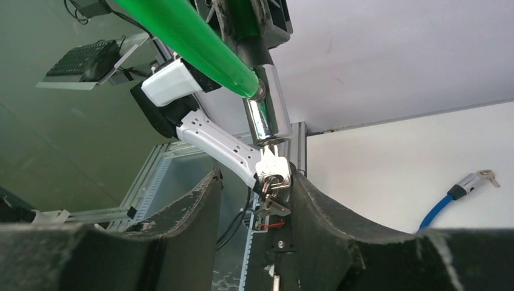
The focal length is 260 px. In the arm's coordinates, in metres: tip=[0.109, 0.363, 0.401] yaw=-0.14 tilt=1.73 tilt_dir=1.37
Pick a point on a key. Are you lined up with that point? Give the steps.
Key: pixel (276, 173)
Spot straight below the gripper: below the picture
Gap right in the picture ≈ 0.015 m
Gap up in the picture ≈ -0.011 m (measured in the arm's xy plane; from this camera angle, the point appears above the landing spot)
Picture right, in the arm's axes = (cos(yaw), sin(yaw)) = (cos(-0.14), sin(-0.14)) = (0.990, -0.140)
Picture up, in the arm's axes = (-sin(yaw), cos(yaw)) = (0.140, 0.990)
Move = gap right × picture right + gap up × picture up = 0.015 × (0.990, -0.140) + (-0.011) × (0.140, 0.990) = (0.013, -0.013) m
New position = tip + move = (0.109, 0.363) + (0.013, -0.013) = (0.122, 0.350) m
Length of the move = √(0.013² + (-0.013)²) = 0.018 m
Lined up (within 0.02 m)? 0.018 < 0.02, so yes
